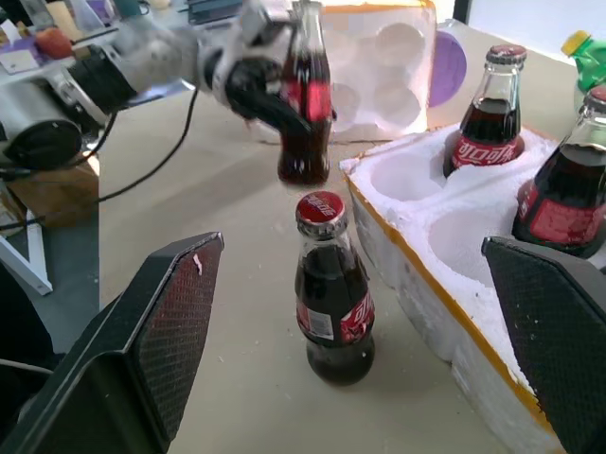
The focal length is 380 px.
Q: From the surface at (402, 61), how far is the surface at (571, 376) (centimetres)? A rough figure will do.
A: 46 cm
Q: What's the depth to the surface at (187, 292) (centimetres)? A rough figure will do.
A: 8 cm
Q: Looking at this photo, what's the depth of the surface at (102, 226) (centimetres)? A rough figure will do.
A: 48 cm
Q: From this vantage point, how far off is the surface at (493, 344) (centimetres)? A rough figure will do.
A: 21 cm
